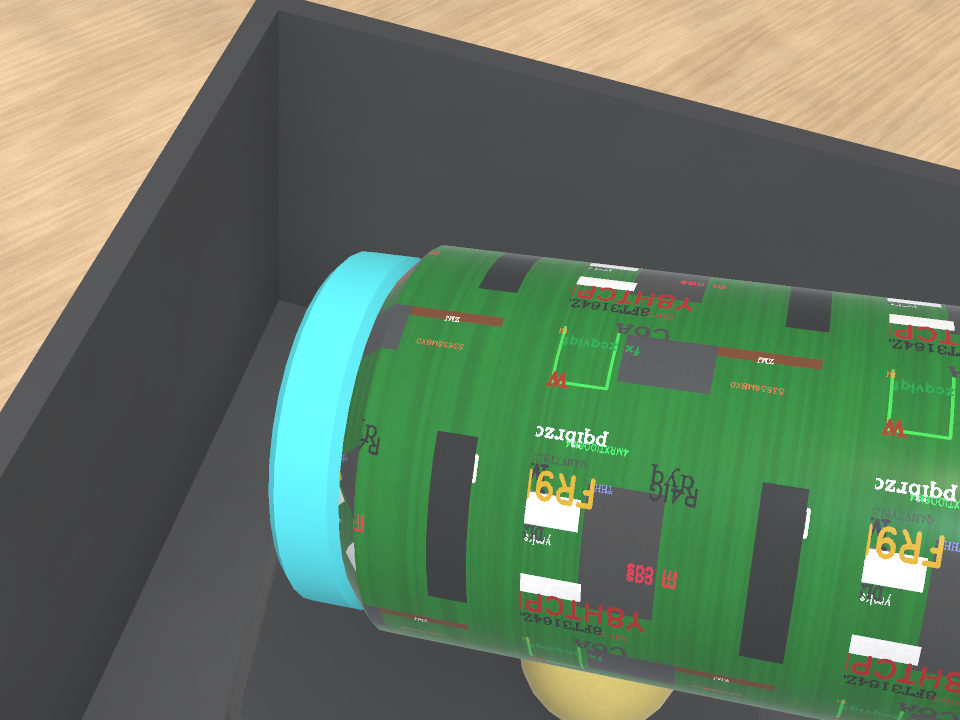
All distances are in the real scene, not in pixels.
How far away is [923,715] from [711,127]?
159 millimetres

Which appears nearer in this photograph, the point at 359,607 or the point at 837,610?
the point at 837,610

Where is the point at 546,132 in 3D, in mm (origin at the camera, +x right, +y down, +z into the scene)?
(18, -62, 327)

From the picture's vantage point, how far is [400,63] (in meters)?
0.321

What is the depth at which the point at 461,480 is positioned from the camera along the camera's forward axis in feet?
0.722

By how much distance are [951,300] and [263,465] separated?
0.206m

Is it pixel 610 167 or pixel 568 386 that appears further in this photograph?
pixel 610 167

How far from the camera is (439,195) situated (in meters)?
0.354

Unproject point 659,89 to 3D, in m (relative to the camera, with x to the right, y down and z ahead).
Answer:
(0.076, -0.114, 0.510)

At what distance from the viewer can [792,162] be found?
31.6 centimetres

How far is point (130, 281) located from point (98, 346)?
1.7 cm

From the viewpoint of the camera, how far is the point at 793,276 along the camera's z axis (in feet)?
1.134

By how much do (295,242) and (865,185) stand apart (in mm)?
174

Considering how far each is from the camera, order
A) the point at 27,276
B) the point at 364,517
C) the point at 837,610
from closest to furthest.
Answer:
the point at 837,610 < the point at 364,517 < the point at 27,276

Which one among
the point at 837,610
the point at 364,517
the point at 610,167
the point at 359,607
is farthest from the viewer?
the point at 610,167

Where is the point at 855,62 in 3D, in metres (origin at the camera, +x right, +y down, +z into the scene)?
(0.167, -0.133, 0.539)

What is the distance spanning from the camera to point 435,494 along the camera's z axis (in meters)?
0.222

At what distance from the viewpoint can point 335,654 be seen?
28.9 cm

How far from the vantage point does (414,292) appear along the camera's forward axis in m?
0.236

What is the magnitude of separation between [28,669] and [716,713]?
0.175 meters

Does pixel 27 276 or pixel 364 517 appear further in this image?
pixel 27 276

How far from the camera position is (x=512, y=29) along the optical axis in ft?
1.712

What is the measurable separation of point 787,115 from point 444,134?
0.226m
